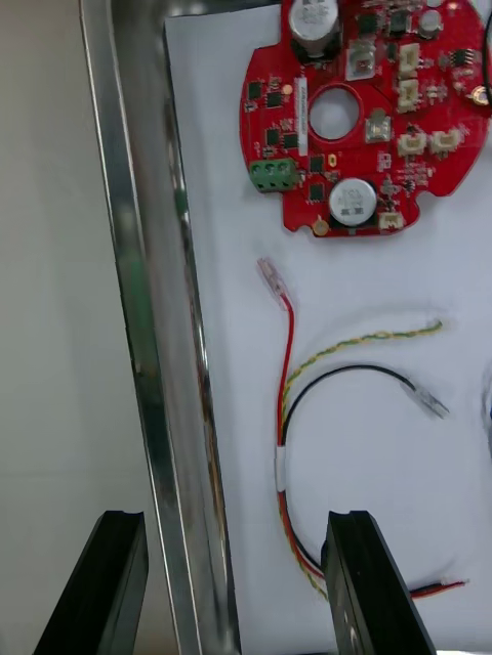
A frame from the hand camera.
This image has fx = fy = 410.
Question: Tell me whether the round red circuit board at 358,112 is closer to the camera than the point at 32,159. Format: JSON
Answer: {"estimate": true}

